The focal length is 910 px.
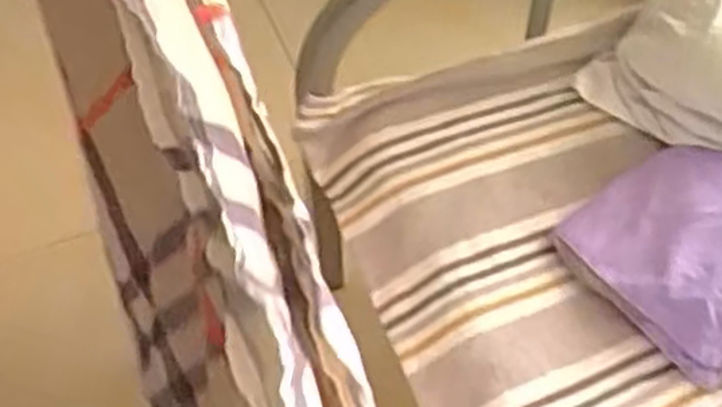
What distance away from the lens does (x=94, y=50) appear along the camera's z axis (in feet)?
1.53

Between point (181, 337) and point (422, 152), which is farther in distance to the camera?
point (422, 152)

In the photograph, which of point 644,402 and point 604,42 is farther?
point 604,42

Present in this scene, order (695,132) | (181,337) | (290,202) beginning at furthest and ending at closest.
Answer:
1. (695,132)
2. (181,337)
3. (290,202)

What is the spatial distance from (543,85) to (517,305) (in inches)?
11.32

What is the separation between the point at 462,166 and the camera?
1.05m

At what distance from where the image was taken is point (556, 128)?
1075 millimetres

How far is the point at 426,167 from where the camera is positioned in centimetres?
105.1

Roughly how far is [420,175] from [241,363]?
76.0cm

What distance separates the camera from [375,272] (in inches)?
41.64

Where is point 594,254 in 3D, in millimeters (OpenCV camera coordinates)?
(258, 57, 985)

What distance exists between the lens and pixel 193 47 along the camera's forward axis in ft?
1.19

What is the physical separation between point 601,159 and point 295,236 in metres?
0.75

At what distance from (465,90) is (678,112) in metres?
0.26

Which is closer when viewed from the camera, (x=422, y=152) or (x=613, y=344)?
(x=613, y=344)

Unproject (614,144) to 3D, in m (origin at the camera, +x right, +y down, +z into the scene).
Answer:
(0.303, -0.069, 1.055)

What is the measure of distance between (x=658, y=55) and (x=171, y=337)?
79.5 centimetres

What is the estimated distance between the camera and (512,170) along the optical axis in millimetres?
1049

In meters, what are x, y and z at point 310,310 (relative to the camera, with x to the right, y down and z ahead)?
(-0.019, 0.042, 0.364)

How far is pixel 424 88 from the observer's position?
112.0cm

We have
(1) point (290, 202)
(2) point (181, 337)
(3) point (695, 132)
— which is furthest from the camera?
(3) point (695, 132)

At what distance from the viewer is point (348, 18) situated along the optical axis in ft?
3.34

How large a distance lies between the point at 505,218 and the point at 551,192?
6.3 cm
